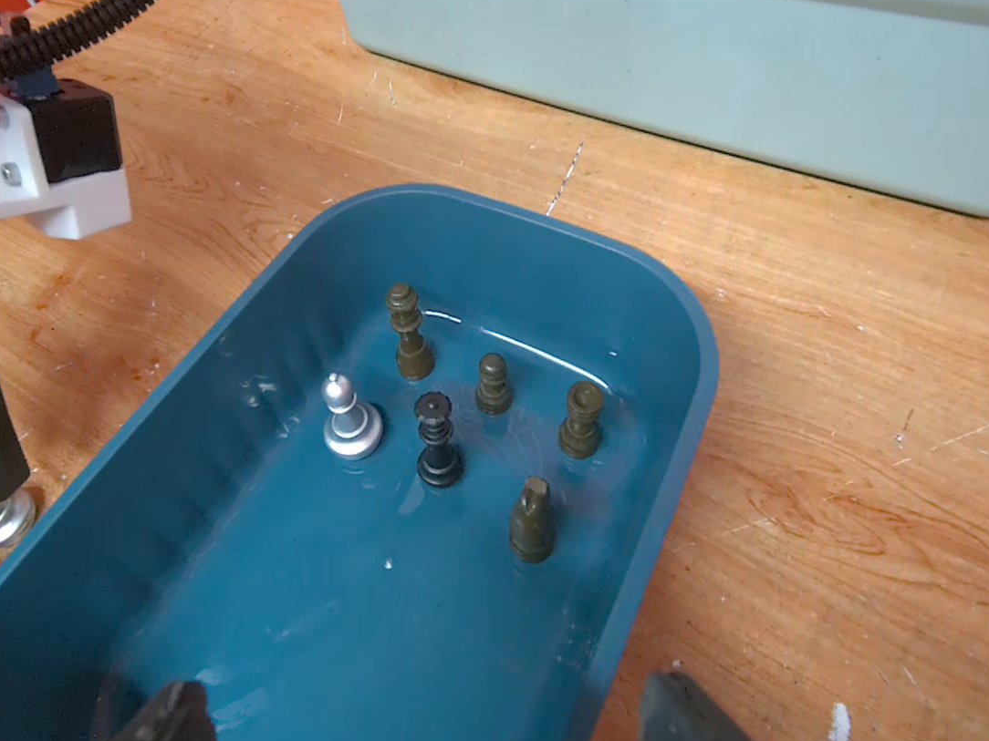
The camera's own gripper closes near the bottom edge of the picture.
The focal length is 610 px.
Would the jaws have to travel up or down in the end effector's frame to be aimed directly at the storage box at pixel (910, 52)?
up
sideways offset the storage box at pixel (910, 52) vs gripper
19.6 cm right
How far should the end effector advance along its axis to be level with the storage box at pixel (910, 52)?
21.6 cm
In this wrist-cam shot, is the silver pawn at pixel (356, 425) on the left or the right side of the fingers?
left
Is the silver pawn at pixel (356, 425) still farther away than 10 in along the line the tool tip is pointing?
no
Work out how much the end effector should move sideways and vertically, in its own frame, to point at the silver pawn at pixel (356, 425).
3.1 cm left and 5.0 cm down
